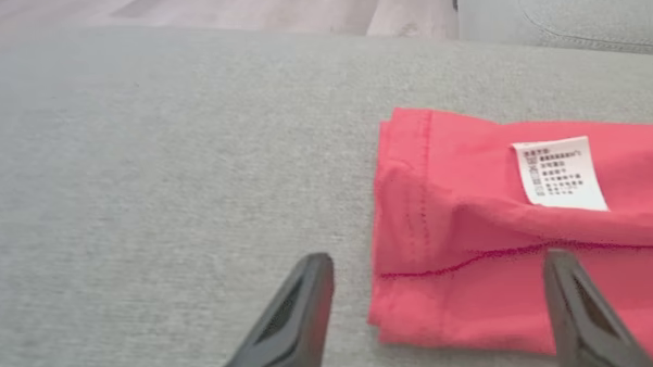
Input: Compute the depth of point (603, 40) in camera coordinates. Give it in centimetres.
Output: 52.7 cm or so.
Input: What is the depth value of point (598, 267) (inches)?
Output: Roughly 6.3 in from the viewpoint.
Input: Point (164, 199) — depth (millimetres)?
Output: It's about 228 mm away.
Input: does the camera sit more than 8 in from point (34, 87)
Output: Yes
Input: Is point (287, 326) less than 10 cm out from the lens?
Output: Yes
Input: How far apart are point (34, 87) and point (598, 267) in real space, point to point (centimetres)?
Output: ~32.1 cm
